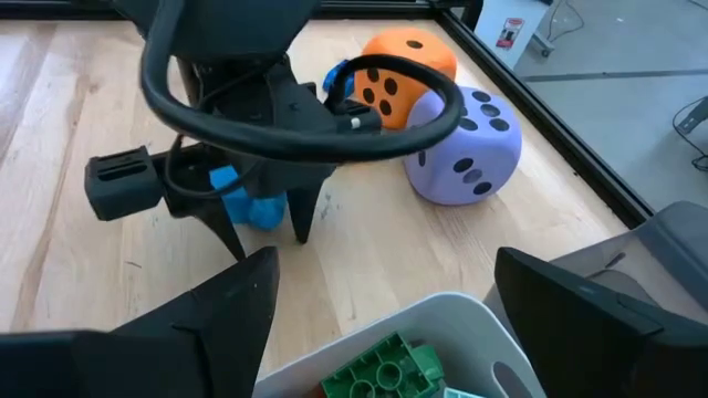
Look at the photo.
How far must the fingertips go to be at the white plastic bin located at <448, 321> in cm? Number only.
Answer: 10.5
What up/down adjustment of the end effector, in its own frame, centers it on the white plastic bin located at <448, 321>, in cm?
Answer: 7.4 down
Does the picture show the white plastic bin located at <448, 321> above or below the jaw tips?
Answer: below
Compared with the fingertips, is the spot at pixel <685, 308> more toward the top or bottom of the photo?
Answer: bottom
